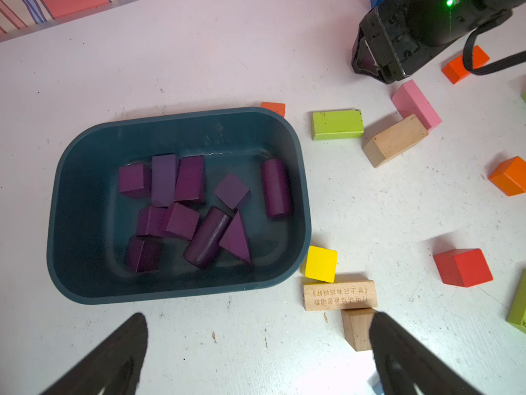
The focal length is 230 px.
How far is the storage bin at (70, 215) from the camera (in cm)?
21.6
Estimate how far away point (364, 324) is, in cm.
21.8
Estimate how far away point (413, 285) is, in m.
0.251
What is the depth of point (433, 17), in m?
0.191
